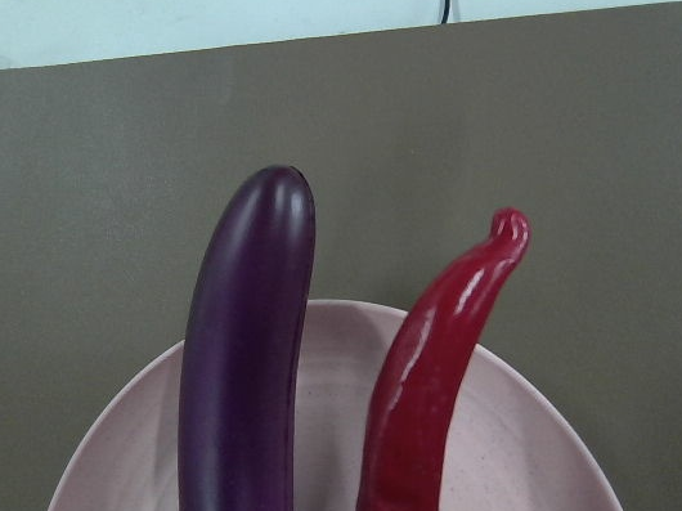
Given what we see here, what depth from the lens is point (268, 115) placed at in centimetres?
31.4

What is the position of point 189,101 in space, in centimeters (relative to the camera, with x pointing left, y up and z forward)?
(8.3, 8.4, 32.8)

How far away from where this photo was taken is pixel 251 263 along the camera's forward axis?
0.689ft

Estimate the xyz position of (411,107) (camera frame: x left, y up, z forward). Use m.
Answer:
(-0.035, 0.073, 0.295)

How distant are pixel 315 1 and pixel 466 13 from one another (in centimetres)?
11.1

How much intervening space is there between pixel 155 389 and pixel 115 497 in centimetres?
5.0

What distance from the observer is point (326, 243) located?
0.937 feet

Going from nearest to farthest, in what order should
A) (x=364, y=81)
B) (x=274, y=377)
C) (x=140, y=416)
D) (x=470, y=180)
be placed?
(x=274, y=377) < (x=140, y=416) < (x=470, y=180) < (x=364, y=81)

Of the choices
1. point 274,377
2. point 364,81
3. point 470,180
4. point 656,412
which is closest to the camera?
point 274,377

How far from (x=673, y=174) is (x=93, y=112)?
0.986ft

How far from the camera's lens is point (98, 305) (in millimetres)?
305

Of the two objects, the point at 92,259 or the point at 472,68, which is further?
the point at 92,259

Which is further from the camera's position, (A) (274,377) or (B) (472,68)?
(B) (472,68)

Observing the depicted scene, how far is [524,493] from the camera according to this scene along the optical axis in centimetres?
22.6

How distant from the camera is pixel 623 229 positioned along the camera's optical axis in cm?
25.4

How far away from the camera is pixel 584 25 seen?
285 mm

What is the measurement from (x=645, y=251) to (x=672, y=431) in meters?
0.07

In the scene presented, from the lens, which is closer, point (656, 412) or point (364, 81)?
point (656, 412)

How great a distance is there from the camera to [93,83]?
0.35 metres

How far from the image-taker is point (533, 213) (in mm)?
266

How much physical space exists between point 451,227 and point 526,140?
0.177ft

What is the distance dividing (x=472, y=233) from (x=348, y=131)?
8.2 cm

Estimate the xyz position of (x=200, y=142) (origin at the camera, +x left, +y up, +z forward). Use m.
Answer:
(0.075, 0.060, 0.319)
